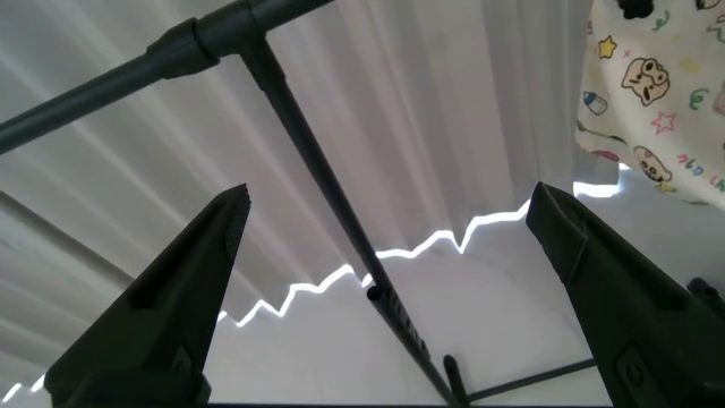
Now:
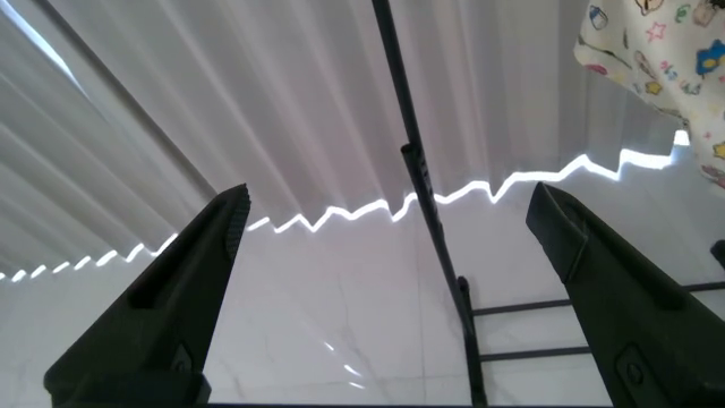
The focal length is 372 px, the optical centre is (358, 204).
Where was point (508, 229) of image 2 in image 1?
[480, 282]
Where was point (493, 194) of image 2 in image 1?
[458, 243]
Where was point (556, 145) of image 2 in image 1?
[510, 185]
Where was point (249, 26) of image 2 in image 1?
[167, 128]
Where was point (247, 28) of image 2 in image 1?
[165, 130]
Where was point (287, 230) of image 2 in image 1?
[250, 321]
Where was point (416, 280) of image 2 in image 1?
[397, 356]
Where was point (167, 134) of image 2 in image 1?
[92, 248]
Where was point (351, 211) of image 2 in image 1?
[317, 283]
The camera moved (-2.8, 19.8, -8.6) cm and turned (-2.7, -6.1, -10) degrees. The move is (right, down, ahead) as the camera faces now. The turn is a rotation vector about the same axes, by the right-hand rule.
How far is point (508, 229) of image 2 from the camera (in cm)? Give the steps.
In image 1: (480, 282)
Lens distortion: small
Without the rotation = (480, 282) rotated by (2.7, 6.1, 10) degrees = (509, 291)
Disparity in y = 291 - 229 = 62 px
Pixels from centre = 291 - 204 = 87 px
Depth = (focal length × move down - pixels from centre × move ahead) / disparity = (372 × 19.8 - 87 × (-8.6)) / 62 = (7365.6 - (-748.2)) / 62 = 8113.8 / 62 = 130.9 cm
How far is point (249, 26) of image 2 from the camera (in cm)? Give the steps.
In image 1: (167, 128)
Lens distortion: small
Without the rotation = (167, 128) rotated by (2.7, 6.1, 10) degrees = (229, 86)
Disparity in y = 86 - 26 = 60 px
Pixels from centre = 86 - 204 = -118 px
Depth = (focal length × move down - pixels from centre × move ahead) / disparity = (372 × 19.8 - (-118) × (-8.6)) / 60 = (7365.6 - 1014.8) / 60 = 6350.8 / 60 = 105.8 cm
